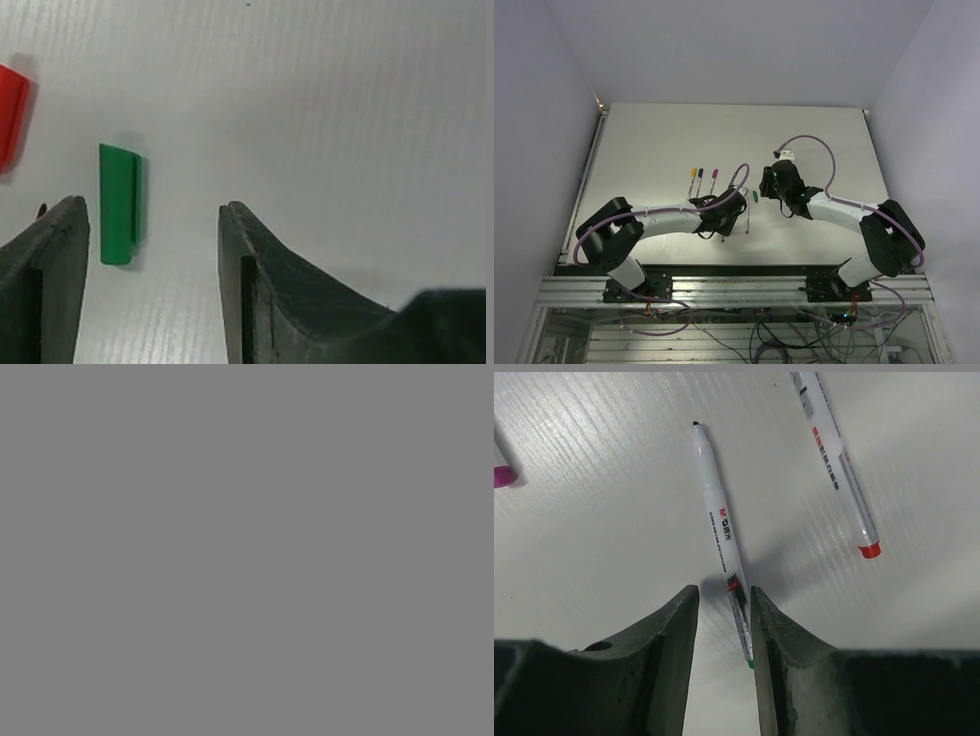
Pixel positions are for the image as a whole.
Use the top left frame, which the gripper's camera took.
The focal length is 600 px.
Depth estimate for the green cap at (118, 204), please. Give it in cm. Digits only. 20.6
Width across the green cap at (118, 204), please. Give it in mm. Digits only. 15
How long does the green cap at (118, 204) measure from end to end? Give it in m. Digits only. 0.040
